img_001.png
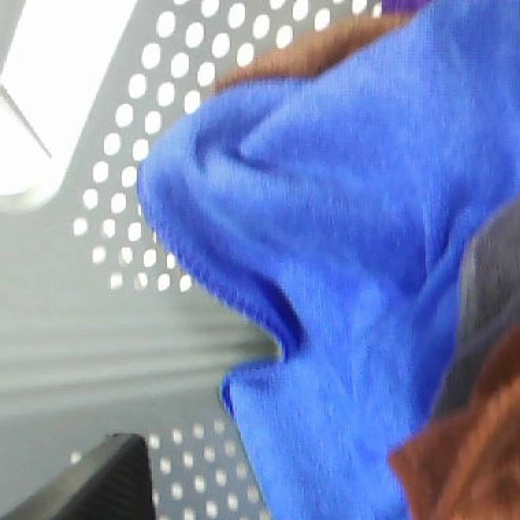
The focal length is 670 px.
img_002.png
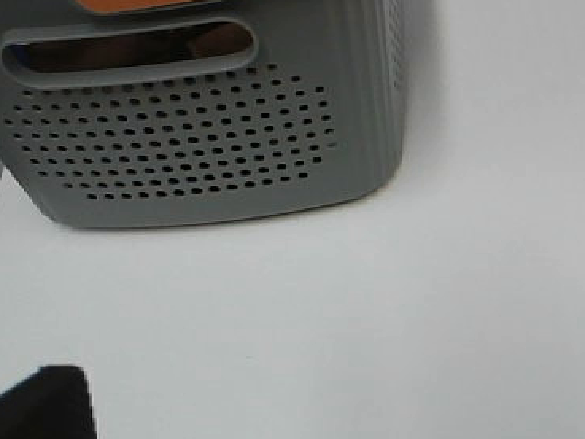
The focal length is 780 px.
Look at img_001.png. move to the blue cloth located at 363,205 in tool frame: 7mm to the right, 23mm up, 114mm forward
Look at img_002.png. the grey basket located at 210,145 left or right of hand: left
